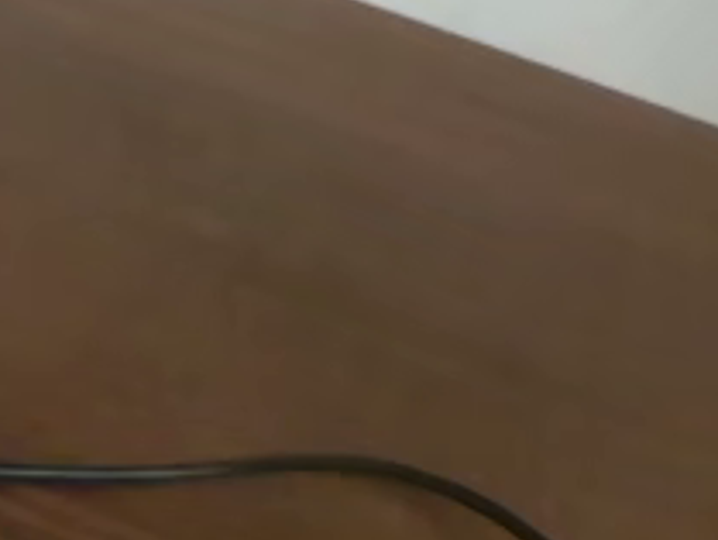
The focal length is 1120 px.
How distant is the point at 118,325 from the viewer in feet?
1.234

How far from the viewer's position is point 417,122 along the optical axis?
53.5cm

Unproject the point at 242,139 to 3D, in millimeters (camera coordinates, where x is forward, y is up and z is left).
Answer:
(484, 57, 48)

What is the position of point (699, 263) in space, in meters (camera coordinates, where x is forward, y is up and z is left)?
(0.485, 0.003, -0.152)

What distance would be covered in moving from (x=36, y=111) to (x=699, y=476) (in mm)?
294

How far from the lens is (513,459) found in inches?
14.28

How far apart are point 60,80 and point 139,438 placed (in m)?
0.209

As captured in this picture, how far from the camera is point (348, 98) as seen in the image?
0.539 meters

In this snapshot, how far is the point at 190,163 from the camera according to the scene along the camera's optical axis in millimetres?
460

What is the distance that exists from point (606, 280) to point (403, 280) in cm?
9.0

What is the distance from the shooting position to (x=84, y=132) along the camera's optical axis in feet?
1.514

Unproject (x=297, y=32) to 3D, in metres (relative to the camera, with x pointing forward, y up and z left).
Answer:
(0.583, 0.125, 0.031)

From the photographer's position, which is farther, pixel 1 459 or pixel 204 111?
pixel 204 111

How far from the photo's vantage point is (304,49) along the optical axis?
22.45 inches

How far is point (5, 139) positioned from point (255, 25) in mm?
175

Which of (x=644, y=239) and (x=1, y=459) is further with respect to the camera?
(x=644, y=239)

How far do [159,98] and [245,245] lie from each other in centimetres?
10.8

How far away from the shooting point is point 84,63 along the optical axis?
1.658 ft

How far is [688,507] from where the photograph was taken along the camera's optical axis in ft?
1.186

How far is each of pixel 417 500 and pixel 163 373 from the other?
0.291 feet
